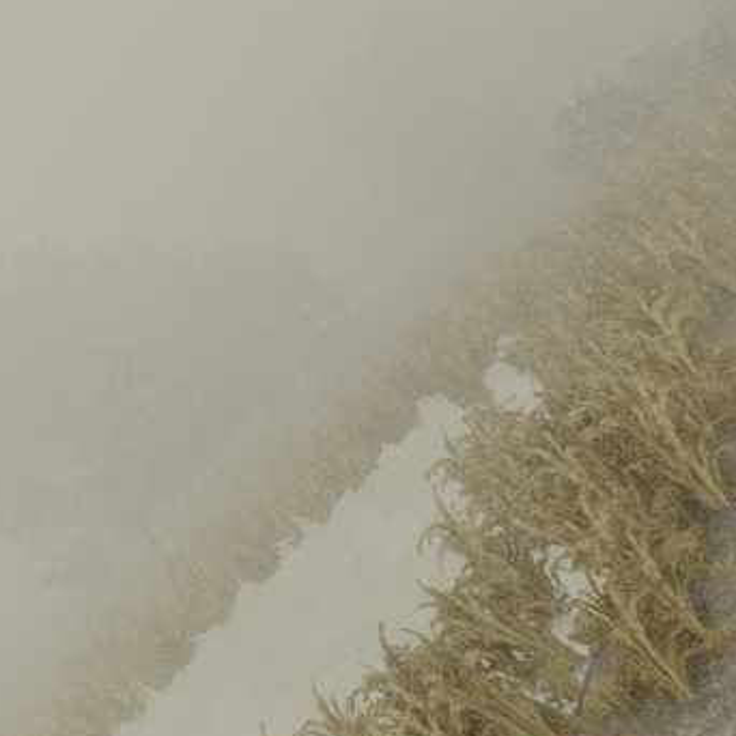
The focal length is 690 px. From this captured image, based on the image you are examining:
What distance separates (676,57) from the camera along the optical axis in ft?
114

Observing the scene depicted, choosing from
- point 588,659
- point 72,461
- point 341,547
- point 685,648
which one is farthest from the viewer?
point 72,461

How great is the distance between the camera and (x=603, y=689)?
6.57 m

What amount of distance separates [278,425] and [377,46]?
29.2 metres

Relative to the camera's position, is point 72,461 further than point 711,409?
Yes

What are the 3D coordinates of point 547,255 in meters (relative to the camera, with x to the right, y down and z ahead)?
(4.84, -3.18, 20.33)

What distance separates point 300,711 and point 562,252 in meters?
13.0

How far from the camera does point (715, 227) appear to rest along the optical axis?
13.8 metres

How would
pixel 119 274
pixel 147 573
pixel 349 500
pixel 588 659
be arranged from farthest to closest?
pixel 119 274 > pixel 147 573 > pixel 349 500 > pixel 588 659

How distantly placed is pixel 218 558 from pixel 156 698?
12.8ft

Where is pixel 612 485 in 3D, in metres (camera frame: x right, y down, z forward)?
(2.60, 1.29, 8.15)

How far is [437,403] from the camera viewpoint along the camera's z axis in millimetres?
21928

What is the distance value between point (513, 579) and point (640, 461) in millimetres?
2047

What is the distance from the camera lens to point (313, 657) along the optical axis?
13783 millimetres

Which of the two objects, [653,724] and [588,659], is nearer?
[653,724]

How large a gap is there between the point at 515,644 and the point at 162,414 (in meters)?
34.4

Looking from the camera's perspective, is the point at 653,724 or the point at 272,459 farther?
the point at 272,459
